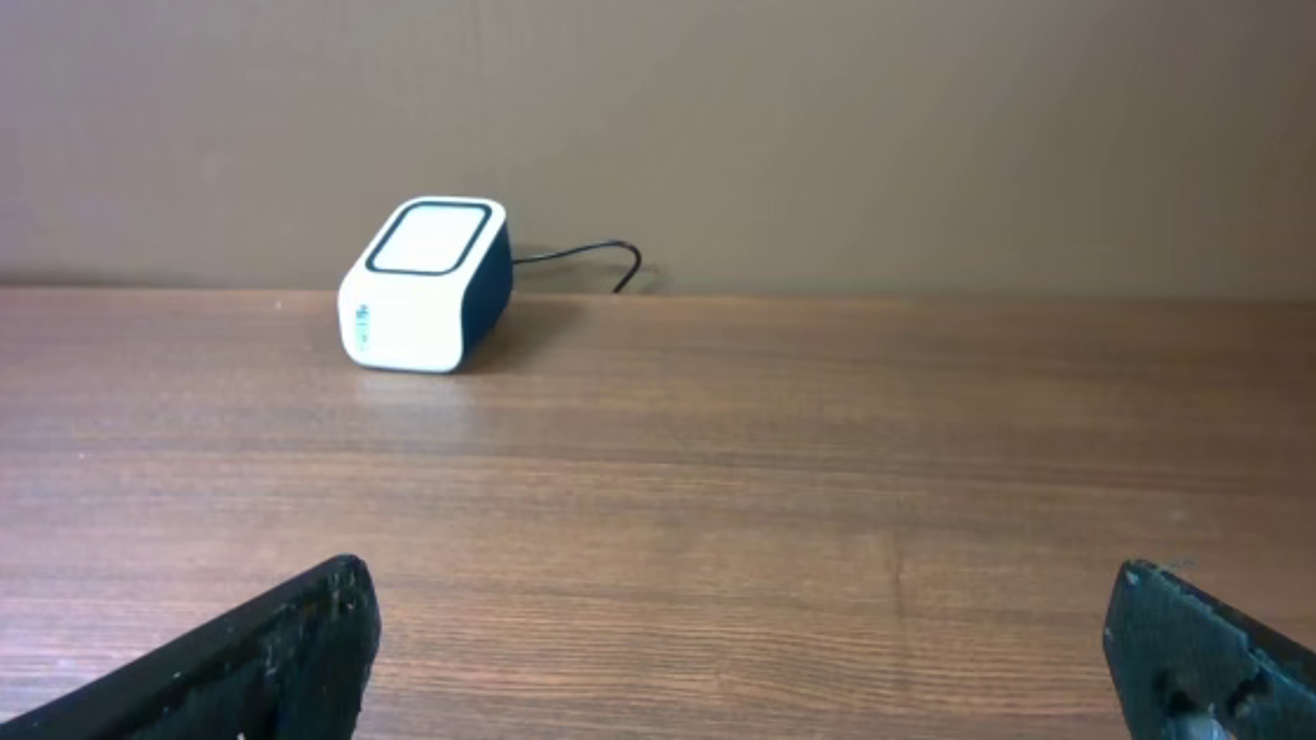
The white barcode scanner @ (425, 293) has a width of 11 cm.
